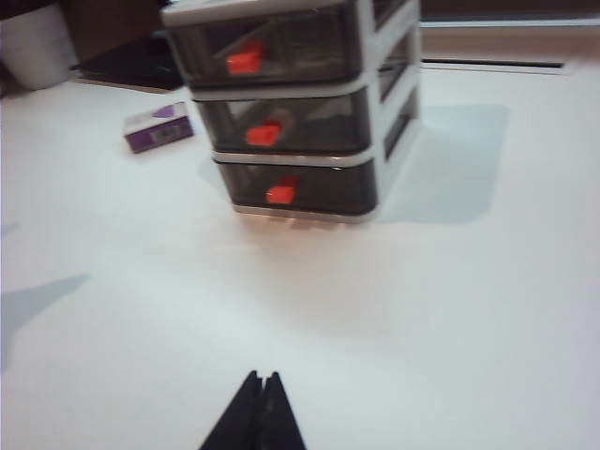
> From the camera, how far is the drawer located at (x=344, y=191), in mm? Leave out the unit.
302
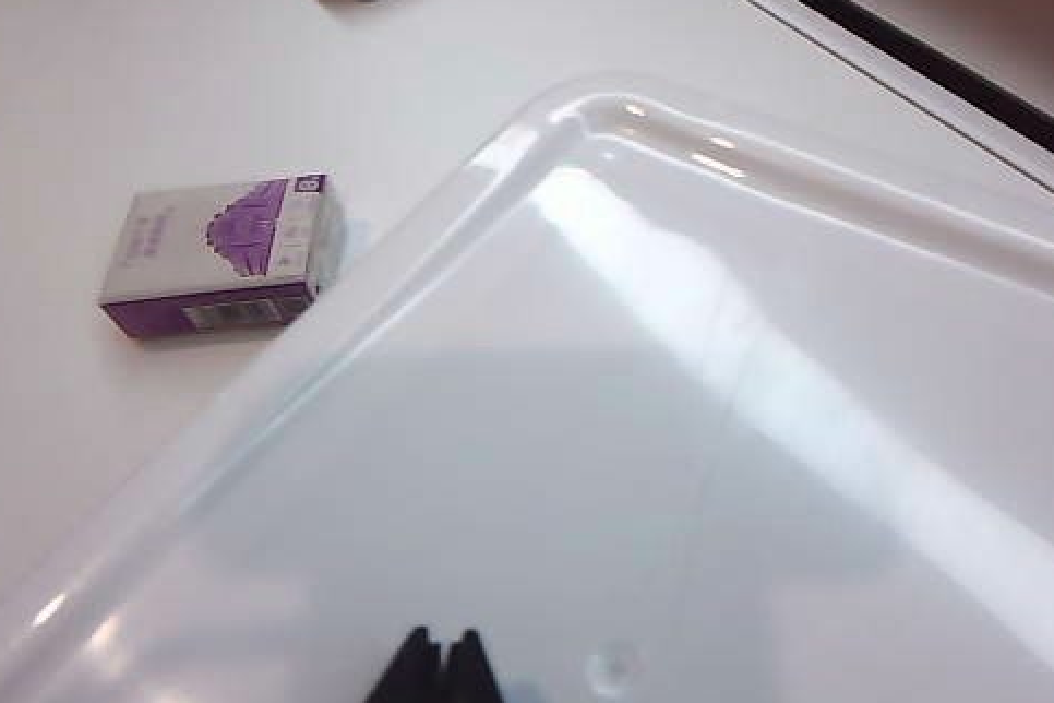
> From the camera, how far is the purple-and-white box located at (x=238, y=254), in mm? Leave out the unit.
344
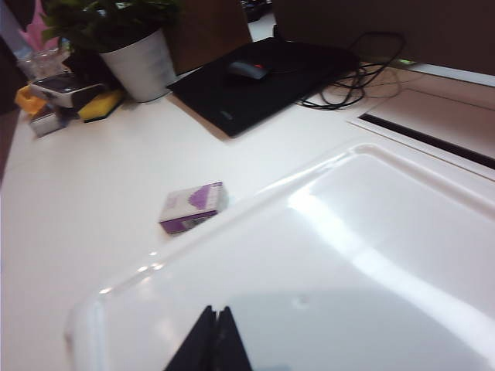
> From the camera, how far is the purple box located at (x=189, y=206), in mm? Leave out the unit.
417
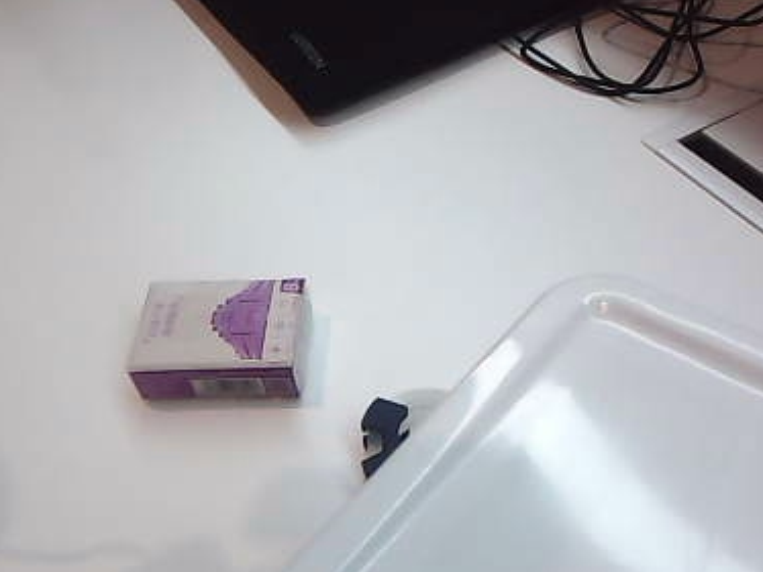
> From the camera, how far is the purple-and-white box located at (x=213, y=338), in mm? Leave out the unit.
405
